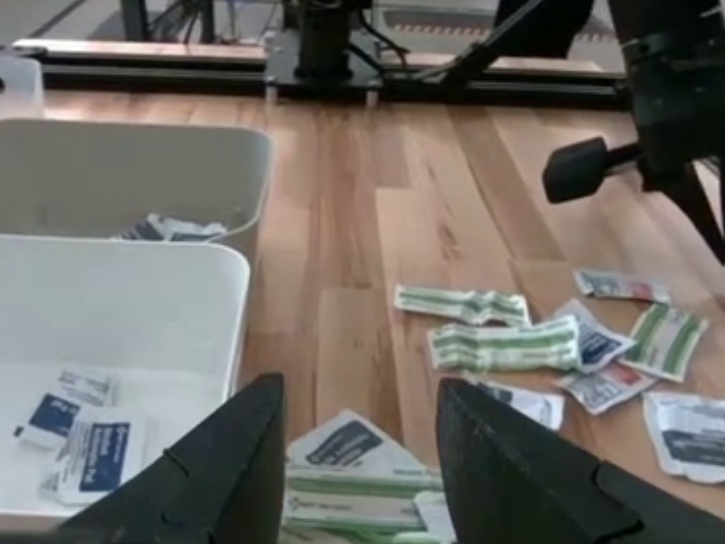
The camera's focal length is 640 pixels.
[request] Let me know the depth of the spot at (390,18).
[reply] Approximately 370.5 cm.
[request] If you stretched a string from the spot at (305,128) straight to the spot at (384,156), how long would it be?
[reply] Approximately 9.3 cm.
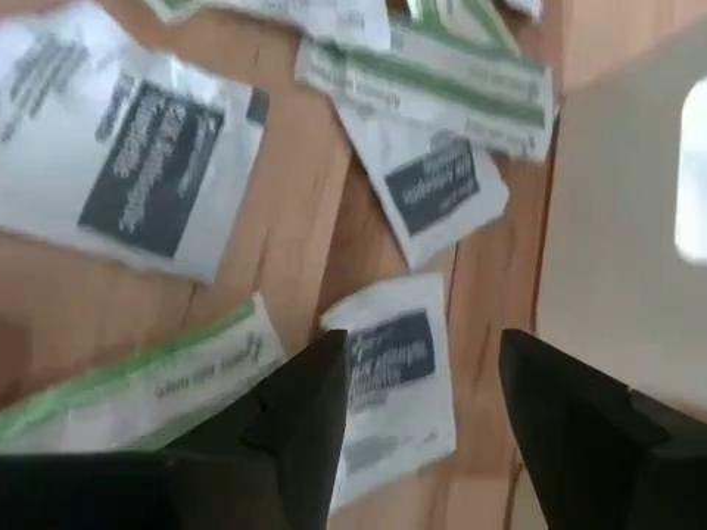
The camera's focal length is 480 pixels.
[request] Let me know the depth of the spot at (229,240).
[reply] Approximately 11.5 cm.
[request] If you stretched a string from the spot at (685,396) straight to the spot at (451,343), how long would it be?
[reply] Approximately 6.7 cm.
